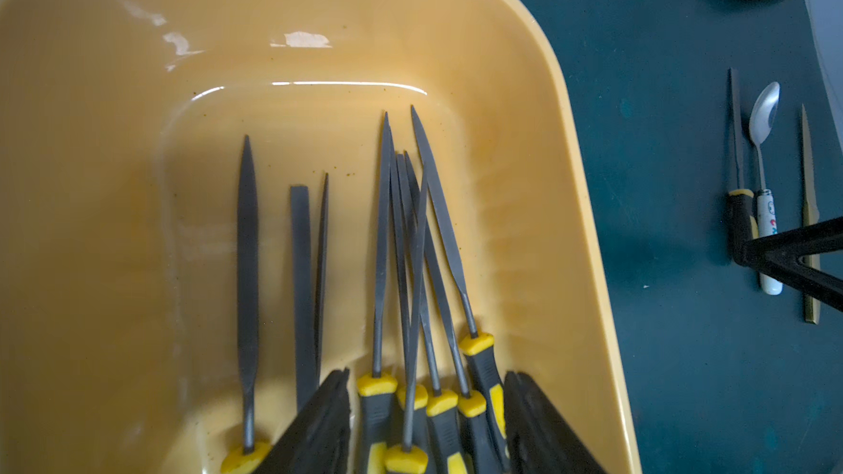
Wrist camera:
[request] Give the distance from the end effector fingertips to the spoon @ (x=767, y=103). Give it in cm. Just the number.
[reply] 38.4
